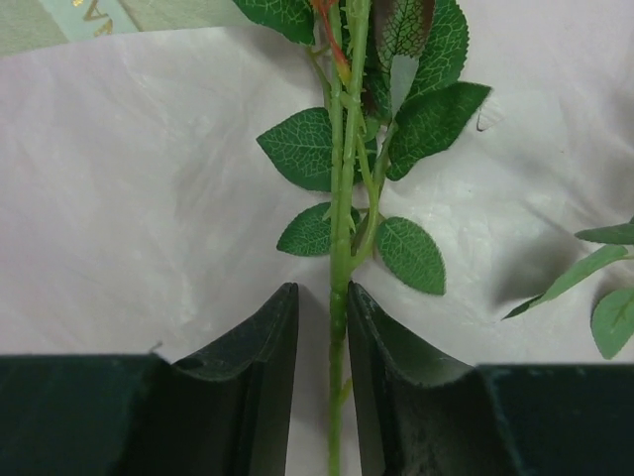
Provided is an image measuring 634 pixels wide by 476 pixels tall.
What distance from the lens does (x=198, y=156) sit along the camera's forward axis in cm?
14.7

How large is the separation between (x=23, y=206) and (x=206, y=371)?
13.6 centimetres

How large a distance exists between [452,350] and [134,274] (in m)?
0.129

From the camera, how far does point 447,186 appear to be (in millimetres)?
144

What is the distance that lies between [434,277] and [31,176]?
16.1 centimetres

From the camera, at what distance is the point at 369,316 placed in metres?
0.105

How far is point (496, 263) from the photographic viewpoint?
0.481ft

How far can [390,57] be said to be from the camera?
12.7cm

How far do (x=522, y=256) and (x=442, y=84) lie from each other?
0.228 feet

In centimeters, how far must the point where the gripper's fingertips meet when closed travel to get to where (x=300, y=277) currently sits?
1.0

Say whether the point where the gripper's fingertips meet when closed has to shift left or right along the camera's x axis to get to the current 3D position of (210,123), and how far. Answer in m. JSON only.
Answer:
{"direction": "left", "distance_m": 0.041}

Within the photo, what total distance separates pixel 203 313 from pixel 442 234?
9.8 cm

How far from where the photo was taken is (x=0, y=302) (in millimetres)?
159

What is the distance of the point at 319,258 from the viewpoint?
14.9 cm

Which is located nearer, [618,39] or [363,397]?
[363,397]

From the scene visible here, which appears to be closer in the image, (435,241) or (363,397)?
(363,397)

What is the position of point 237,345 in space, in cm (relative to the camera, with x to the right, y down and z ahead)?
(-1.9, 2.2, 8.5)

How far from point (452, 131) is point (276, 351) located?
8.4 centimetres

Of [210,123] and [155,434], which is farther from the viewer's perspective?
[210,123]

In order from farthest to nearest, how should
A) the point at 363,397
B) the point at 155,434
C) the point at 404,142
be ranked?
the point at 404,142, the point at 363,397, the point at 155,434

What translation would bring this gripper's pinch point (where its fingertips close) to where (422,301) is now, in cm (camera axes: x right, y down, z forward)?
(3.9, 0.4, 0.0)

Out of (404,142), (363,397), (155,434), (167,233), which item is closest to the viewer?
(155,434)

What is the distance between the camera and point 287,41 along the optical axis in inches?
5.55

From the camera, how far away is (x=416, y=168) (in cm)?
14.4

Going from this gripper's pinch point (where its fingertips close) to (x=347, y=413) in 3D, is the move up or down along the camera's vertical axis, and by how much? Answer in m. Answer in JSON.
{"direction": "down", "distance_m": 0.050}

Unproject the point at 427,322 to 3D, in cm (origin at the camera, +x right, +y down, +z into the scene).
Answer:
(4.0, 3.0, 15.1)

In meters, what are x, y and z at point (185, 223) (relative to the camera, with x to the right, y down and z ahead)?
(-0.054, -0.008, 0.150)
